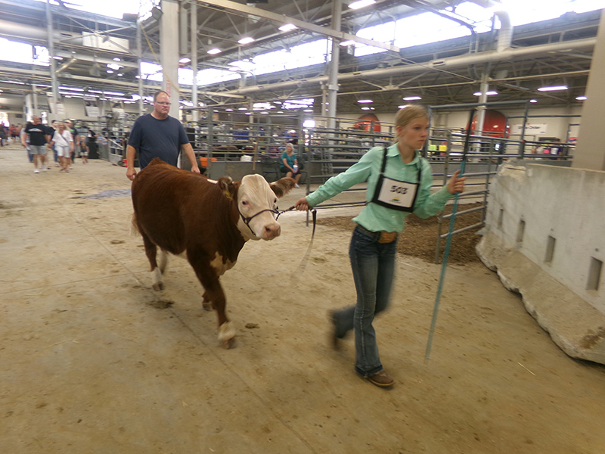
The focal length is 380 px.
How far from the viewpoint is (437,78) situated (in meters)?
21.0

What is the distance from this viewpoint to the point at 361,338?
224 centimetres

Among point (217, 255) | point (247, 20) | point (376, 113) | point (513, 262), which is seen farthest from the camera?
point (376, 113)

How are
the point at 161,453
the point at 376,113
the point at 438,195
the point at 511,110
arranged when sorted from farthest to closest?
the point at 376,113
the point at 511,110
the point at 438,195
the point at 161,453

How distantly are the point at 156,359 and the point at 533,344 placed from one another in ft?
8.73

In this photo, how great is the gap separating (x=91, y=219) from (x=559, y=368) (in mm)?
6168

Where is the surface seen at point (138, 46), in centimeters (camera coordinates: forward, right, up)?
(1775, -774, 853)

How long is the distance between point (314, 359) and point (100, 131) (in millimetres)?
23406

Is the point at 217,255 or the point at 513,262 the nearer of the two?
the point at 217,255

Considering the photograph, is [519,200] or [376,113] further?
[376,113]

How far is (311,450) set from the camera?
5.64 ft

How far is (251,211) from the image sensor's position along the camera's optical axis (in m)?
2.32

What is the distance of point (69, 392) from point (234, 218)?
1324mm

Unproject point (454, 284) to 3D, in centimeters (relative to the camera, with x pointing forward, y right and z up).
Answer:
(390, 158, -60)

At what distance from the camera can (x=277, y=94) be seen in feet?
91.8

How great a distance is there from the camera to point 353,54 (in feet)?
63.7

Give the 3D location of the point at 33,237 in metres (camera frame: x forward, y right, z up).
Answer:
(4.75, -3.40, -0.13)

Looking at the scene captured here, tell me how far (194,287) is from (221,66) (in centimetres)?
2225

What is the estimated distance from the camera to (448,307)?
11.0 feet

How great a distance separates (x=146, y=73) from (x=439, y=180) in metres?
21.6

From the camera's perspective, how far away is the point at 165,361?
2352mm

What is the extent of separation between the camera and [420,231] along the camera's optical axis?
6086 mm

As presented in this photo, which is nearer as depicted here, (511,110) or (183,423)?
(183,423)
